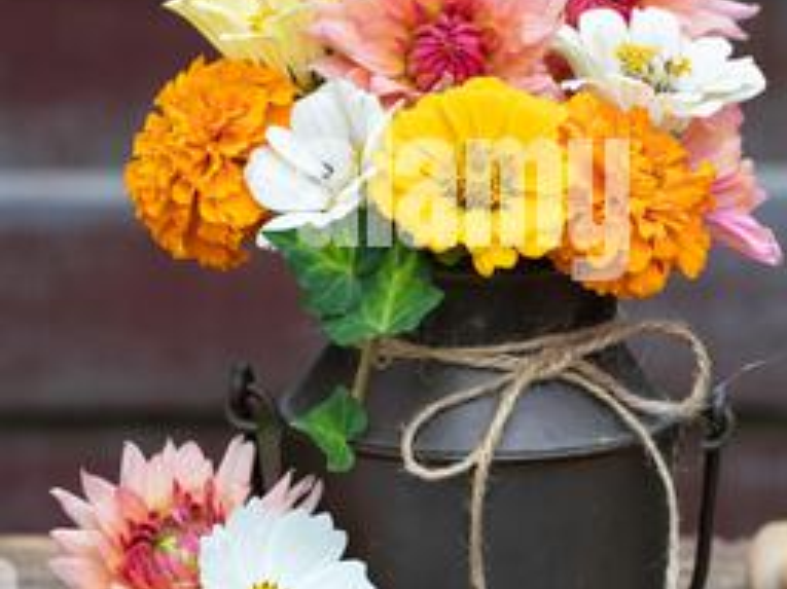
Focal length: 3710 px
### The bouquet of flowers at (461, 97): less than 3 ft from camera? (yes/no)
no

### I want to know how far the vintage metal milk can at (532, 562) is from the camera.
about 4.7 ft

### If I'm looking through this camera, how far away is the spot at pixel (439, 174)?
about 4.6 ft

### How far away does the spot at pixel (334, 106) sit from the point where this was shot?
about 4.7 ft

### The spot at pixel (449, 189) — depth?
about 4.6 ft

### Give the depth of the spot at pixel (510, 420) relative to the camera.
about 4.7 ft

